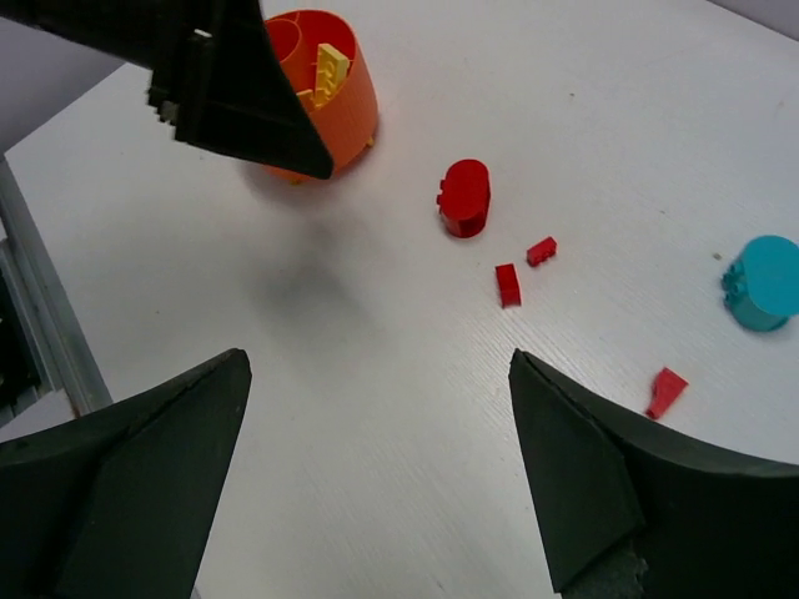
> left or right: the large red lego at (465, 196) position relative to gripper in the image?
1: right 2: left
1
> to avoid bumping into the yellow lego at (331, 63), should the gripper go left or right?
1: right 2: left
1
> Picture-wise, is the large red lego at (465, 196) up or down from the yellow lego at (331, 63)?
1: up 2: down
2
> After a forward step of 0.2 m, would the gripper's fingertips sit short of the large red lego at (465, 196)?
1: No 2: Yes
2
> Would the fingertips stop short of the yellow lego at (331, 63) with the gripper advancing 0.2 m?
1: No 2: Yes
2
